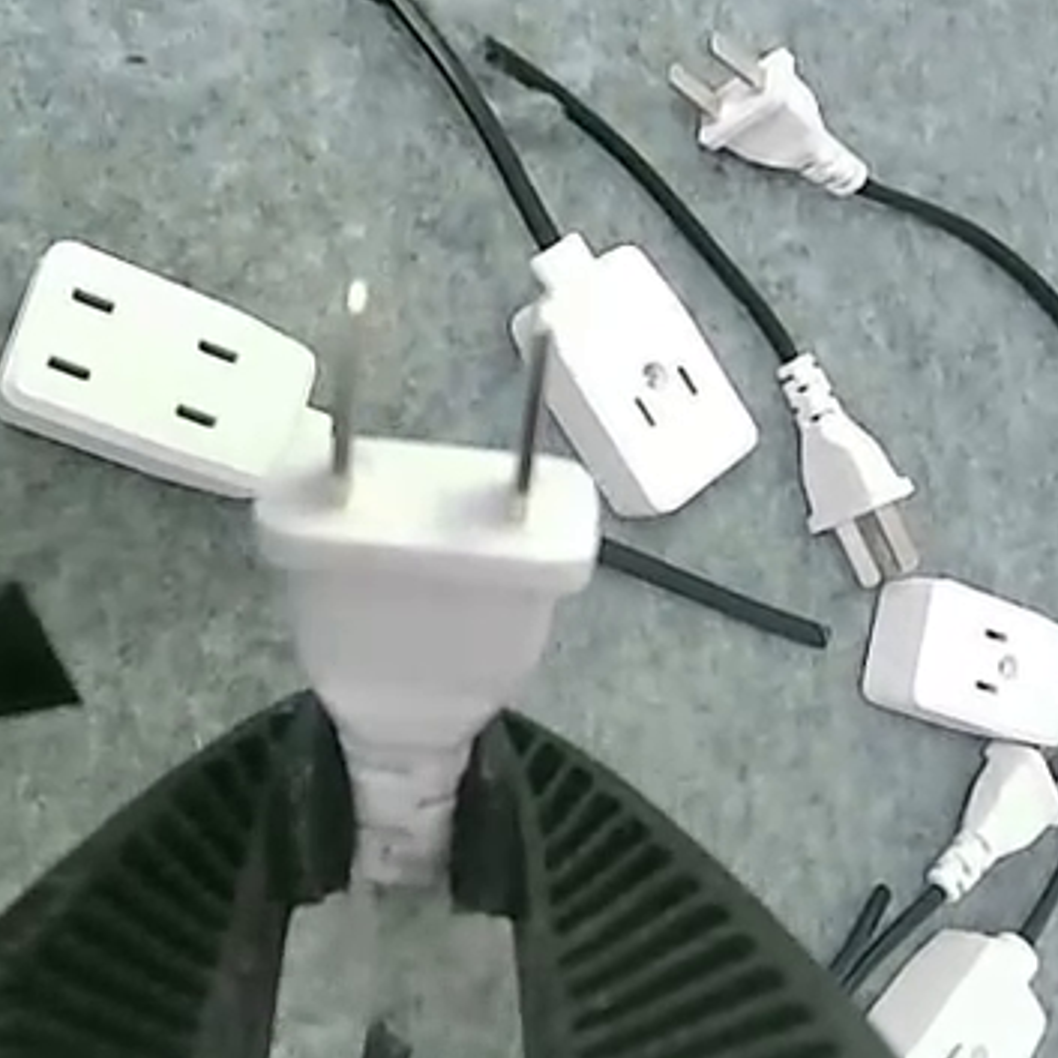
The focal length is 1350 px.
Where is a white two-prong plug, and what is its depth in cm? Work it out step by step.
Location: (430, 558)
Edges: (258, 521), (540, 654)
Apparent span = sqrt((540 - 258)^2 + (654 - 521)^2) = 312 px
True span: about 2.6 cm
Depth = focal length * true span / apparent span = 1350 * 2.6 / 312 = 11.2 cm
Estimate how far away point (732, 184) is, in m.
0.30
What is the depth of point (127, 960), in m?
0.09
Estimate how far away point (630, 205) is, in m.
0.29
